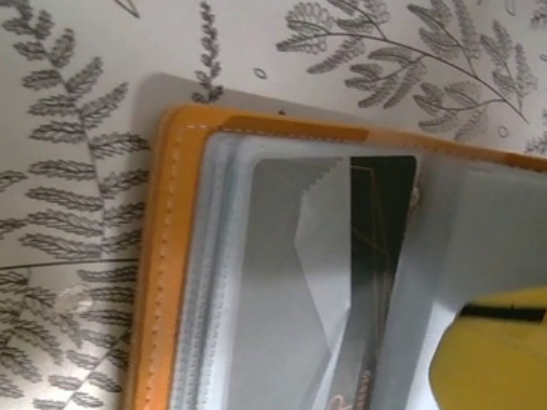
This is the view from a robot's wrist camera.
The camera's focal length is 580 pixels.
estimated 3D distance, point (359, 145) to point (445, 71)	4.5 centimetres
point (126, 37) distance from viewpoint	9.8 centimetres
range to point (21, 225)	9.2 centimetres
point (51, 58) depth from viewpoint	9.0 centimetres
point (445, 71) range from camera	16.0 centimetres
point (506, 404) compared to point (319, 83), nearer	Point (506, 404)
